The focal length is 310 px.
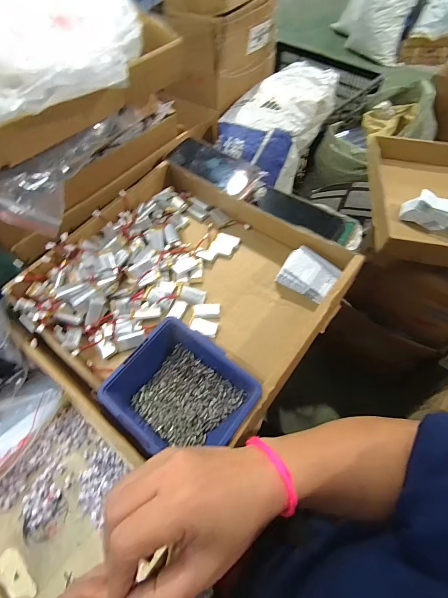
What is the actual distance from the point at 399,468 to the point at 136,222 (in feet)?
1.46

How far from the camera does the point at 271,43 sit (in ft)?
3.97

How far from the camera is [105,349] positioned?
0.42 metres

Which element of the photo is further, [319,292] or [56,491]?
[319,292]

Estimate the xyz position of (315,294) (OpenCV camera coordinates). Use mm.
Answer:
(126, -8, 446)

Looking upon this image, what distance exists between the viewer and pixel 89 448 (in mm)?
366

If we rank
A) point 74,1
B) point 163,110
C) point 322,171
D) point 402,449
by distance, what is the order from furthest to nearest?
point 322,171, point 163,110, point 74,1, point 402,449

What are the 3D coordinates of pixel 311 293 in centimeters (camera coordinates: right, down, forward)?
(12.1, -1.0, 44.8)

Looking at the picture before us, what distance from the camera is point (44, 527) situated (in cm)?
33.2

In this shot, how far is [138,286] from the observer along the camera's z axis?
45.7 cm

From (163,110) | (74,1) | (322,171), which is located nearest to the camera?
(74,1)

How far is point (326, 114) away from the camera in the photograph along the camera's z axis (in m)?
1.19

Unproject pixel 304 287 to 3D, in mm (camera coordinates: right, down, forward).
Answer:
(112, -17, 446)

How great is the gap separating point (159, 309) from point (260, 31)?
1.24 metres

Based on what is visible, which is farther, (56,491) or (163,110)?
(163,110)

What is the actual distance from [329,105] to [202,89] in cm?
48.8

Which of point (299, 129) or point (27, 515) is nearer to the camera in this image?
point (27, 515)

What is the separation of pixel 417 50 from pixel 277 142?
187.5cm

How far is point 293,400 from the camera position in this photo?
111.5cm

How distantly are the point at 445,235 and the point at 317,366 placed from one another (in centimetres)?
53.4

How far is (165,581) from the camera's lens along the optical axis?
0.18 meters

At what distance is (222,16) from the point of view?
0.97 m

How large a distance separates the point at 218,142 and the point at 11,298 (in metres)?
0.95
